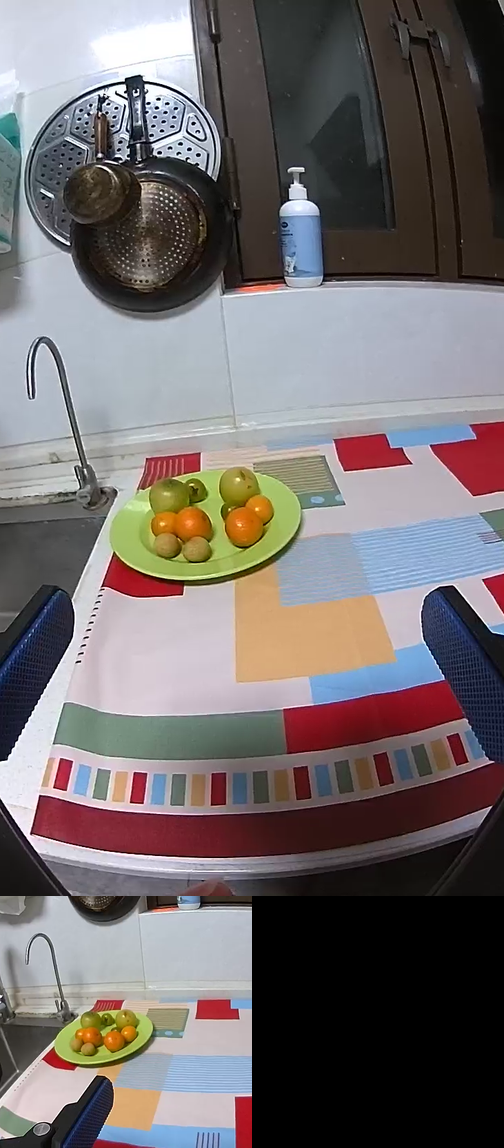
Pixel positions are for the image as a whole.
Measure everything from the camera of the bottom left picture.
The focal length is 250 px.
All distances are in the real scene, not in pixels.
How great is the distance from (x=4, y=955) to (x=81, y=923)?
36.6 cm

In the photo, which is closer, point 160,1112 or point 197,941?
point 160,1112

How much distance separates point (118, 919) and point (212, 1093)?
19.52 inches

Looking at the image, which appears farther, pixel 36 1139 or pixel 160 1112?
pixel 160 1112

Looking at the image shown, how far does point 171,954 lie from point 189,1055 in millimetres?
296

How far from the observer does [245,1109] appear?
303 mm

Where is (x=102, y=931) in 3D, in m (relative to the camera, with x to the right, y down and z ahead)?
(-0.073, -0.245, 0.656)

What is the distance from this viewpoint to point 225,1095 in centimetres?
33.8

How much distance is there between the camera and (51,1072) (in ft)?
1.54

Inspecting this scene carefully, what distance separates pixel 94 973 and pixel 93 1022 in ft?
0.73

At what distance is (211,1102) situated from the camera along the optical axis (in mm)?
334

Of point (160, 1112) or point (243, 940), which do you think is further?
point (243, 940)

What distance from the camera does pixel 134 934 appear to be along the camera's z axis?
24.82 inches

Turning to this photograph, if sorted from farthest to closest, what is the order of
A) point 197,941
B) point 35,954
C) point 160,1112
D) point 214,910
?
point 35,954
point 197,941
point 214,910
point 160,1112

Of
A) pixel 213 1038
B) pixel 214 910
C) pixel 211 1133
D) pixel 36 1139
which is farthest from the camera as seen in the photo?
pixel 214 910

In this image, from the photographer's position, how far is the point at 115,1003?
2.310 feet

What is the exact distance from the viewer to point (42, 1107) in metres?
0.39

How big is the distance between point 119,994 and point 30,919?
38.8 centimetres

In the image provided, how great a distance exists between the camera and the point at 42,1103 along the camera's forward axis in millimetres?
392

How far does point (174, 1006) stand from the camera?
632 millimetres

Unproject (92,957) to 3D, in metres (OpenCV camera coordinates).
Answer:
(-0.104, -0.182, 0.706)

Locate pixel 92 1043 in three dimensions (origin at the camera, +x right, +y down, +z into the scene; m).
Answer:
(-0.070, 0.043, 0.504)

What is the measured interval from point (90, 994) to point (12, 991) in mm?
360
